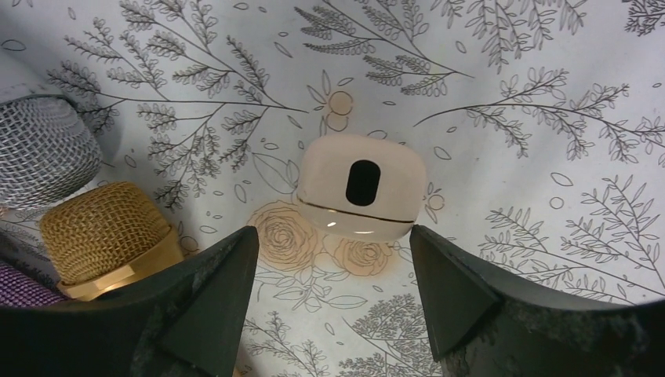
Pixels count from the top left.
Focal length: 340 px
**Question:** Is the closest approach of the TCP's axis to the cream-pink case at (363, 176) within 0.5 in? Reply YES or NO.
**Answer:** NO.

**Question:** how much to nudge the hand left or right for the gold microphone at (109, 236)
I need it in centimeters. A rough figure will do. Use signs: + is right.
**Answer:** -9

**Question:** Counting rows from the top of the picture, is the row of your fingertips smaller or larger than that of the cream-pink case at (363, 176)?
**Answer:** Larger.

